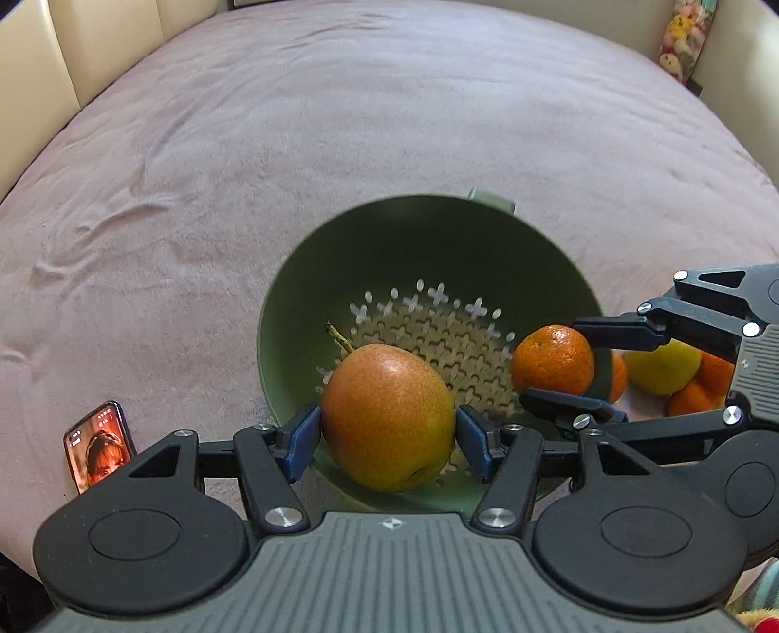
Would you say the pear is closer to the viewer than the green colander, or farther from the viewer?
closer
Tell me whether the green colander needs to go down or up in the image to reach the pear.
down
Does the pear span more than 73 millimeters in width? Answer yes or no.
no
